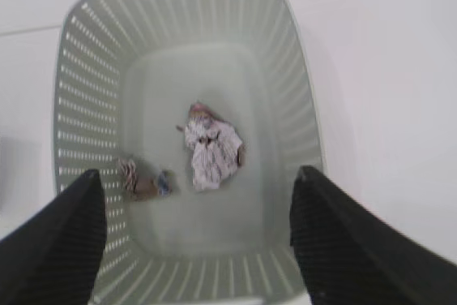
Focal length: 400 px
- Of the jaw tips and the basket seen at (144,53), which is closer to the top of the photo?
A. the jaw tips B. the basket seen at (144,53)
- B
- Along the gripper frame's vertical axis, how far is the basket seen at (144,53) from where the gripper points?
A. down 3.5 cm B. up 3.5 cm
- A
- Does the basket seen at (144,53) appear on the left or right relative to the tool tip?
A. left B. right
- A
